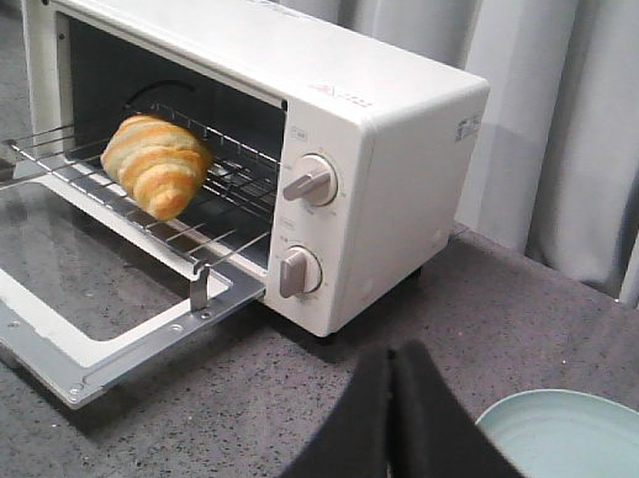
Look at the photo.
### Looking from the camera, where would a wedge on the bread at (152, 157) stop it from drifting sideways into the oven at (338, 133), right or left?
right

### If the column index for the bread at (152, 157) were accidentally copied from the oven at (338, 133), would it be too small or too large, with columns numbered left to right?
too large

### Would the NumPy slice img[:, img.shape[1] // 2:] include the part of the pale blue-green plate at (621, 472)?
yes

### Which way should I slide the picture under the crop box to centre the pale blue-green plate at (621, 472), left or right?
left

